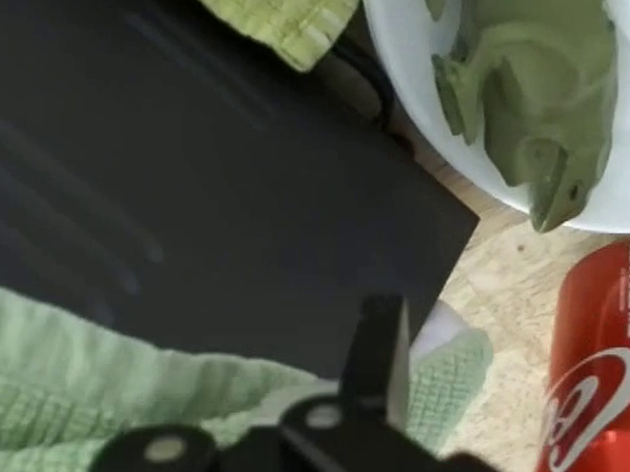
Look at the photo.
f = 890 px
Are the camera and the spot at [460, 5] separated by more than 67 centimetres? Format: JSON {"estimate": false}
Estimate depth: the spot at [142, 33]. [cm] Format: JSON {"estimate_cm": 25.8}
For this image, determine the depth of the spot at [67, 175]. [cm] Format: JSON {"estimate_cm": 20.5}
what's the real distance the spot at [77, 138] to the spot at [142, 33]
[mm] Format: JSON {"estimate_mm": 56}
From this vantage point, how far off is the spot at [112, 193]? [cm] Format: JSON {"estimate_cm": 21.0}
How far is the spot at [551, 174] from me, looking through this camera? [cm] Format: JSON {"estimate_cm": 28.8}
